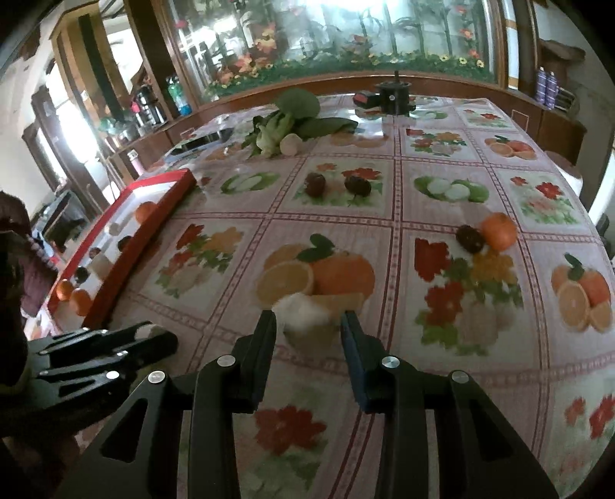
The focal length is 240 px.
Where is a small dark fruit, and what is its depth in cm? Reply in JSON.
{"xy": [355, 184], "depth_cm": 21.6}
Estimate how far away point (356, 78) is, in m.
0.884
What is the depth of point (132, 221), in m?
0.309
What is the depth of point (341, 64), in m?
0.890
